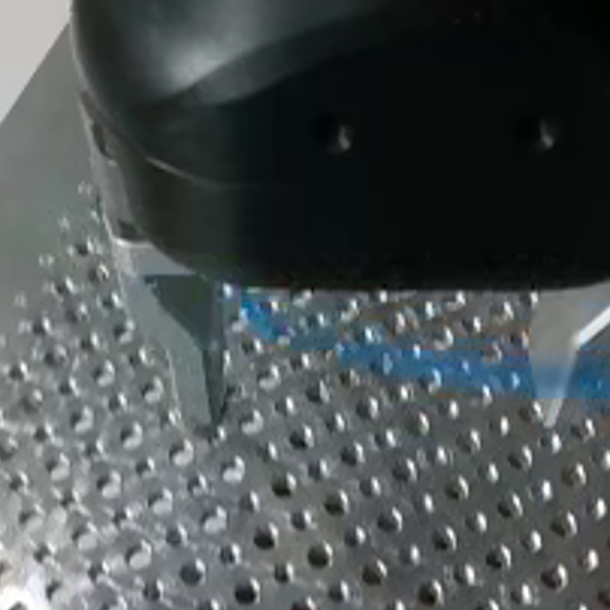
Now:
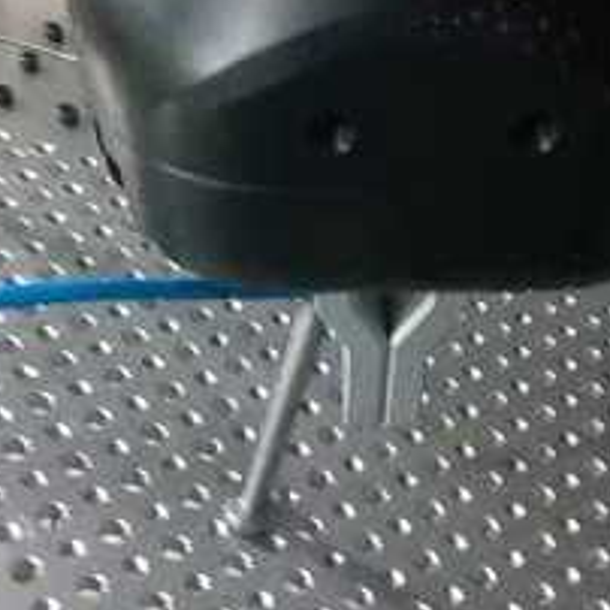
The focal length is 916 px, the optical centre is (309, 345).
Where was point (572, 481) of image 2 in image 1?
out of view
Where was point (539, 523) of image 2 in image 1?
out of view
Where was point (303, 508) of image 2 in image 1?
out of view
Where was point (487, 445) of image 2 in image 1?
out of view
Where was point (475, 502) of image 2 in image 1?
out of view
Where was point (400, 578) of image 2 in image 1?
out of view
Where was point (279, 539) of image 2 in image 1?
out of view
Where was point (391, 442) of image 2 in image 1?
out of view
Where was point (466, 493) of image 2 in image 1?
out of view
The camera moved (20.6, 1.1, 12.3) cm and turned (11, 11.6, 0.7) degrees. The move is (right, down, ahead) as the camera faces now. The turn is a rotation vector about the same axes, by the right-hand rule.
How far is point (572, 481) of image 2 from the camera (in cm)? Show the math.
In image 1: out of view, so can't triangulate
Estimated depth ≈ 34.3 cm
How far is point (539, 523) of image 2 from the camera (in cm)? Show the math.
In image 1: out of view, so can't triangulate
Estimated depth ≈ 32.4 cm
